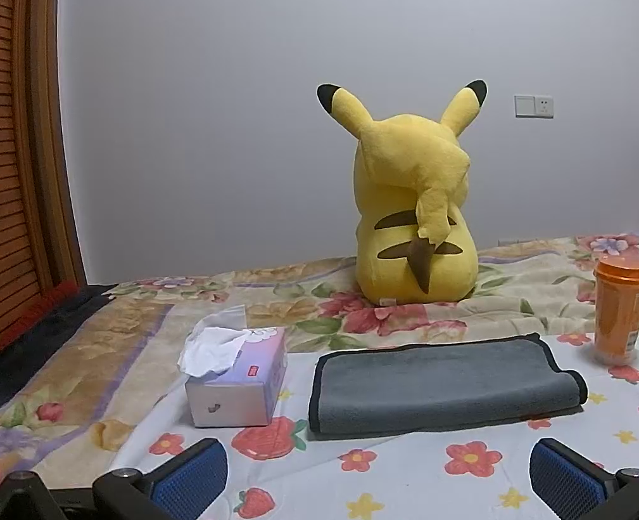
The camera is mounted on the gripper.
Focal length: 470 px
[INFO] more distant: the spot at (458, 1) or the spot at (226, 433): the spot at (458, 1)
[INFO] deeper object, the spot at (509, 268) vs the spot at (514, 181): the spot at (514, 181)
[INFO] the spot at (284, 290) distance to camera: 102.9 cm
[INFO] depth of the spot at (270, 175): 183.4 cm
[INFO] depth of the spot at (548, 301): 79.5 cm
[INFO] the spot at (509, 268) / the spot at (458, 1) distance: 125.5 cm
